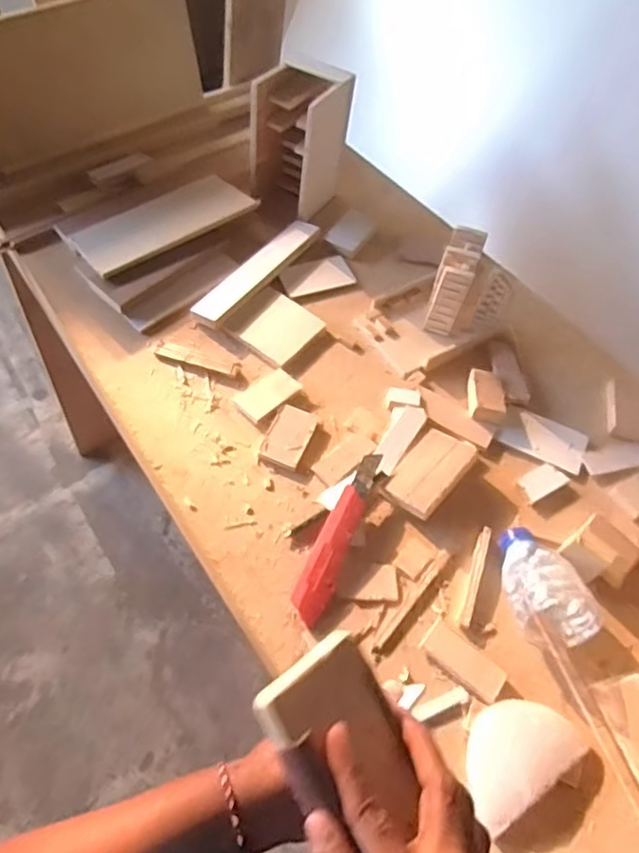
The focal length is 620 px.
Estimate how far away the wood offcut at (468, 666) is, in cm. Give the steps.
Edges: (425, 634), (502, 694)
Actual size ≈ 8.5 cm
Size in pixels = √((502 - 425)² + (694 - 634)²) = 98 px
Depth = focal length × actual size / size in pixels = 620 × 8.5 / 98 = 53.8 cm
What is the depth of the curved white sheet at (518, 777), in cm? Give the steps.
Edges: (475, 816), (572, 723)
Actual size ≈ 10.7 cm
Size in pixels = √((572 - 475)² + (816 - 723)²) = 134 px
Depth = focal length × actual size / size in pixels = 620 × 10.7 / 134 = 49.5 cm
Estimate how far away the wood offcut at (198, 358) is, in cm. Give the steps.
Edges: (154, 349), (241, 370)
Actual size ≈ 10.4 cm
Size in pixels = √((241 - 154)² + (370 - 349)²) = 89 px
Depth = focal length × actual size / size in pixels = 620 × 10.4 / 89 = 72.4 cm
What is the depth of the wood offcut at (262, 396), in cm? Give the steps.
Edges: (242, 414), (290, 375)
Actual size ≈ 6.9 cm
Size in pixels = √((290 - 242)² + (414 - 375)²) = 62 px
Depth = focal length × actual size / size in pixels = 620 × 6.9 / 62 = 69.0 cm
